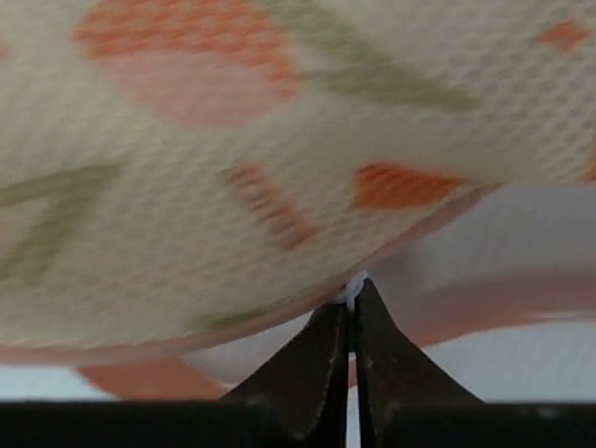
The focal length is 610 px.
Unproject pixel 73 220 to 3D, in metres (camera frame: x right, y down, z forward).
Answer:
(-0.034, -0.001, 0.096)

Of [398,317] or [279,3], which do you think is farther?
[398,317]

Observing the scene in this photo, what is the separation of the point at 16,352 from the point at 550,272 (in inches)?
4.53

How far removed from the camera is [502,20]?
88 millimetres

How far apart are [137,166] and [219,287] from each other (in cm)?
2.5

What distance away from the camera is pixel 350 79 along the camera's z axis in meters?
0.091

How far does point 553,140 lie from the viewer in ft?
0.318

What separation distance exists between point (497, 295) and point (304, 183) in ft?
0.232

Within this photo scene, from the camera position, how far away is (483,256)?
141mm

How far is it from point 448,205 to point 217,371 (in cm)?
7.4

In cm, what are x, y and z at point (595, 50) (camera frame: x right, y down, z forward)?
(4.7, -2.7, 9.0)

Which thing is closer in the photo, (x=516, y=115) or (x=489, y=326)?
(x=516, y=115)

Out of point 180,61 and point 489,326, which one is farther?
point 489,326

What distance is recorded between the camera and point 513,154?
10.0 centimetres

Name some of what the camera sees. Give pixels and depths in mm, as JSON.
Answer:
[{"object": "bag", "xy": [328, 67], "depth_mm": 90}]

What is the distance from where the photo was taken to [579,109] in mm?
94

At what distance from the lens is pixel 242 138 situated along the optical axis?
0.095 m

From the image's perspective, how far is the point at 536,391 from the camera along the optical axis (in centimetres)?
16.3
